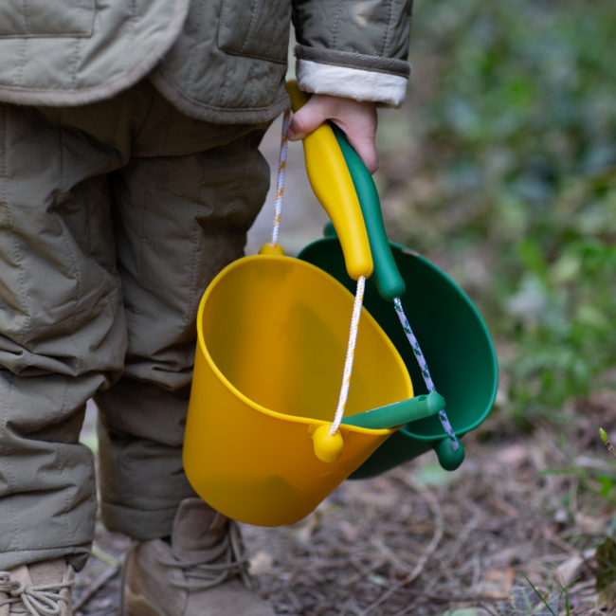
Prompt: By what amount is the green bucket at pixel 428,324 deeper than the braided cord at pixel 349,353? Report lengths in millimeters.
Response: The green bucket at pixel 428,324 is farther by 160 millimetres.

Prompt: I'd like the distance from the camera to the yellow handle grip at pixel 335,190. Report lengths in millimeters.
Response: Looks like 701 millimetres.

Prompt: Identify the one closer to the camera: the spot at pixel 564,524 or the green handle grip at pixel 371,221.
Response: Should be the green handle grip at pixel 371,221.

Prompt: Given 600 millimetres, is the spot at pixel 508,457 nearer the camera than that? (Y/N)
Response: N

Prompt: depth from camera for the spot at pixel 70,231
Report lengths in millimeters.
Response: Looks like 683 millimetres.

Prompt: What's the spatial distance between the spot at pixel 63,22 and the yellow handle grip at pixel 335,190? Report lengths in millimeters.
Response: It comes to 205 millimetres.

Prompt: the depth at the spot at pixel 63,22? Report lengths in millimeters.
Response: The spot at pixel 63,22 sits about 612 millimetres away.

